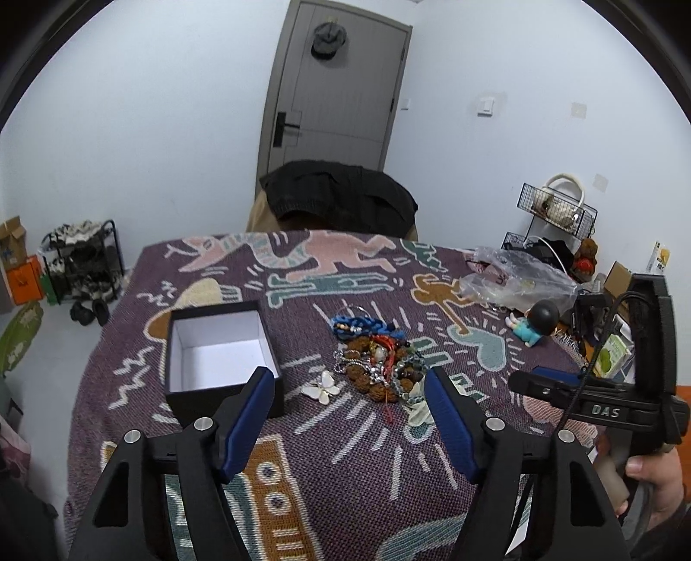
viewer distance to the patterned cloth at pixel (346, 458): 210 millimeters
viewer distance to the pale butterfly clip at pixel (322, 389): 269 millimeters
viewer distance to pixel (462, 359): 352 millimeters
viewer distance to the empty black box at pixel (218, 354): 279 millimeters
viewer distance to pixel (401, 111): 1471 millimeters
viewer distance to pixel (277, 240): 521 millimeters
